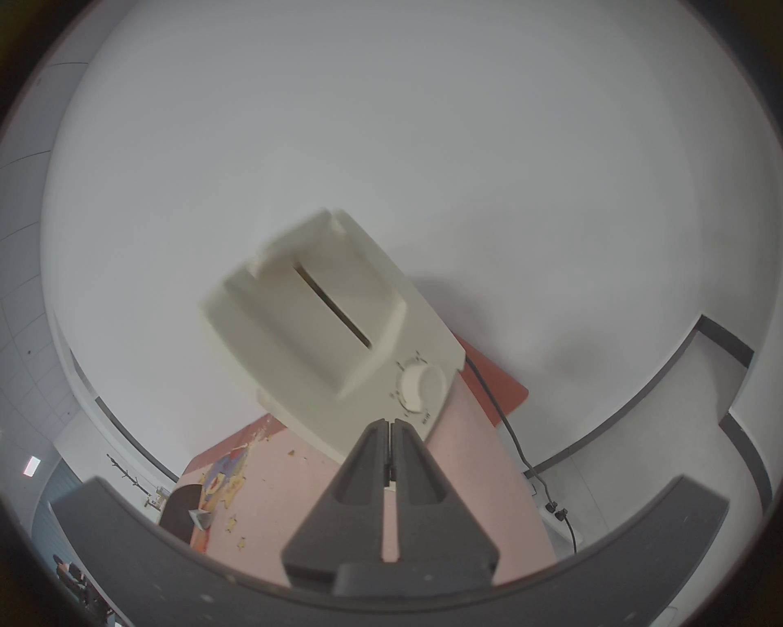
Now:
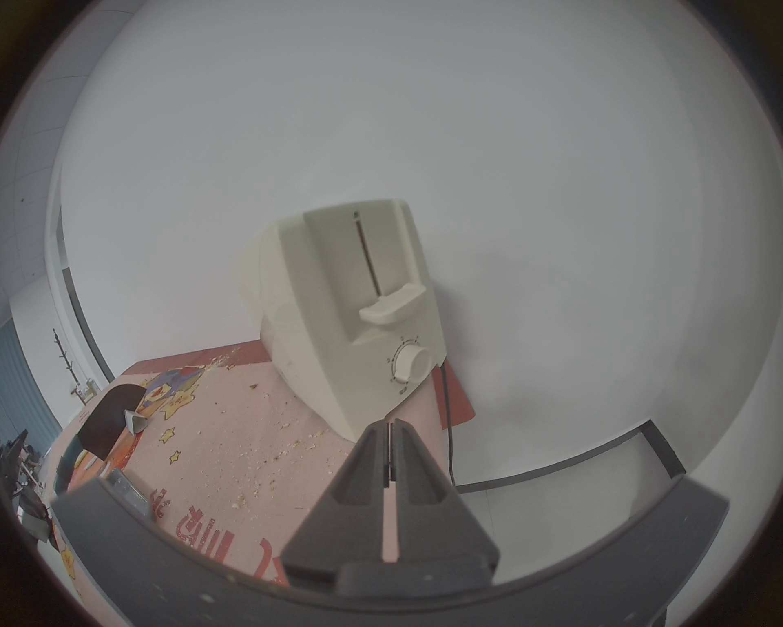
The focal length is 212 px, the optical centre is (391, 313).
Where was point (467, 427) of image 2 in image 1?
[524, 407]
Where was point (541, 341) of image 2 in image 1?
[564, 287]
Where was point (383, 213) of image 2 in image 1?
[320, 238]
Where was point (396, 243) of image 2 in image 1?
[349, 262]
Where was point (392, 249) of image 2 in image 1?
[348, 271]
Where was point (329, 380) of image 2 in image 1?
[331, 443]
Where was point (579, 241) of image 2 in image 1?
[555, 167]
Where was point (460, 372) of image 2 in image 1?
[494, 355]
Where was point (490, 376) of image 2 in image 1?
[527, 345]
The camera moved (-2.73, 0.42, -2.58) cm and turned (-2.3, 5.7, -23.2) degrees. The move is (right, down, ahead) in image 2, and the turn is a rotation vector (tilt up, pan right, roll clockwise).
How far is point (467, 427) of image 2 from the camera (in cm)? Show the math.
Same point in image 1: (524, 407)
Lens distortion: too large to triangulate
Estimated depth: about 45.3 cm
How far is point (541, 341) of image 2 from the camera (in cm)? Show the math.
Same point in image 1: (564, 287)
Lens distortion: too large to triangulate
Estimated depth: about 34.5 cm
